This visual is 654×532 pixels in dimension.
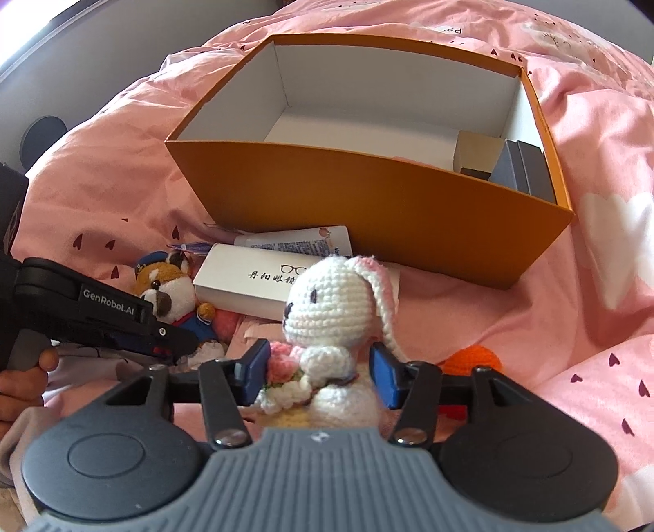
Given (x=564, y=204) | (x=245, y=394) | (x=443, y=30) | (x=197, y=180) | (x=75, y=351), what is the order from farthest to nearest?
1. (x=443, y=30)
2. (x=197, y=180)
3. (x=75, y=351)
4. (x=564, y=204)
5. (x=245, y=394)

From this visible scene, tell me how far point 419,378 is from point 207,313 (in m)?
0.190

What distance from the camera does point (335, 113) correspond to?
366 mm

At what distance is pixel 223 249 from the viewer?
0.816 feet

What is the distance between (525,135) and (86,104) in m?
1.550

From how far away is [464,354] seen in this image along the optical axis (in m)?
0.186

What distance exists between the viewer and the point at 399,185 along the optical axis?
0.586 ft

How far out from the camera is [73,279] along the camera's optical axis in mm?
117

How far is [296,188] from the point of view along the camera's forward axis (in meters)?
0.215

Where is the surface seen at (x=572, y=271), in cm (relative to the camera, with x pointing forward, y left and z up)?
(20.7, -22.7, 0.4)

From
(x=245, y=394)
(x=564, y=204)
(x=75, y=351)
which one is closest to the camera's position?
(x=245, y=394)

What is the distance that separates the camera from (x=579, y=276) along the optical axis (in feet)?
0.706

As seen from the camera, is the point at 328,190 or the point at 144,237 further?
the point at 144,237

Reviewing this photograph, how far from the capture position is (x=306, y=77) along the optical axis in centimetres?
33.3

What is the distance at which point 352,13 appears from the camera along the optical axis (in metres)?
0.515

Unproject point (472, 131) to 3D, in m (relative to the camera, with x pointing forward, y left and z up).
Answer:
(0.327, -0.194, 0.185)

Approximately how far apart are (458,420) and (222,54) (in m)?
0.582

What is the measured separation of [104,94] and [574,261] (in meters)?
1.660

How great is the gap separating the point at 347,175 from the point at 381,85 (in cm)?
21.9

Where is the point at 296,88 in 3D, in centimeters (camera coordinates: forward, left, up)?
(35.5, 3.3, 25.1)

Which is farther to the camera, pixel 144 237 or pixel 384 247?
pixel 144 237

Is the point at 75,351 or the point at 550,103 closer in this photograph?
the point at 75,351

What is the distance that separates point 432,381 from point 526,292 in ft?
0.625
